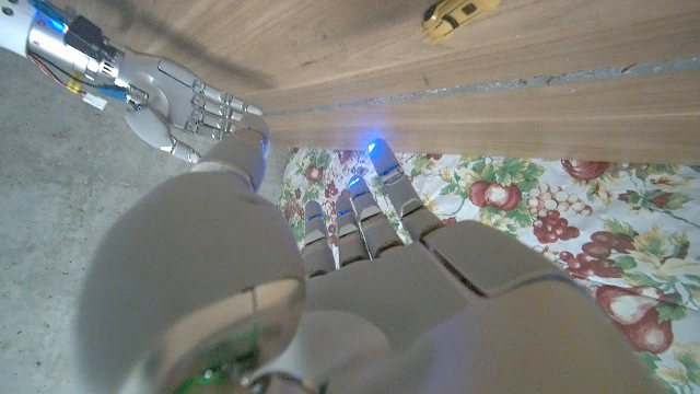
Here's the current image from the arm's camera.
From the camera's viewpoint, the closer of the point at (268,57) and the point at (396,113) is the point at (268,57).
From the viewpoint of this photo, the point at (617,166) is 42.1 cm away.
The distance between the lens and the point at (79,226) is 64.5 cm.
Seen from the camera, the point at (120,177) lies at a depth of 69.4 cm.
